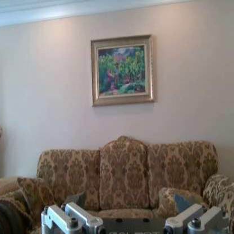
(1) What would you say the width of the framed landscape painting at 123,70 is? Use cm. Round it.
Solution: About 78 centimetres.
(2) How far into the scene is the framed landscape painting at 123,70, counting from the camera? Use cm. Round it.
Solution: About 233 centimetres.
